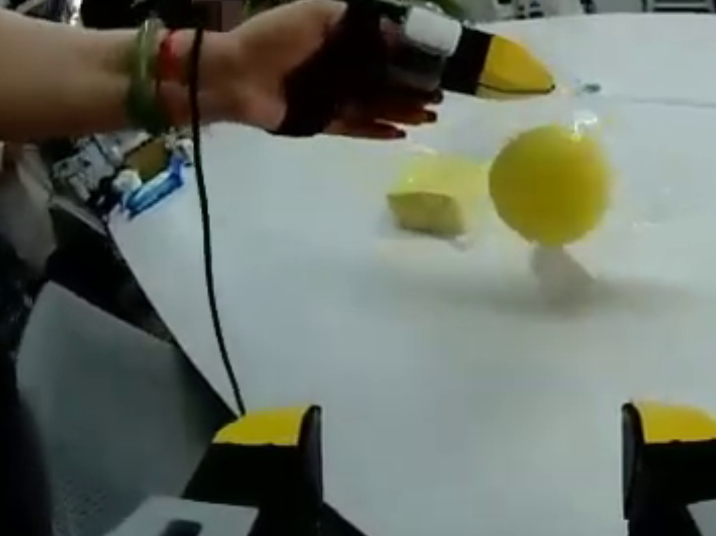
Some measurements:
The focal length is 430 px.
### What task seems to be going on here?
Someone seems to be using grippers to handle the objects on the table.

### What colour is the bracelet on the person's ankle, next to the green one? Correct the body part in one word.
Wrist

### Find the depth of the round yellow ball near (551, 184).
23.1cm

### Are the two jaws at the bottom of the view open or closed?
Open, with nothing between them

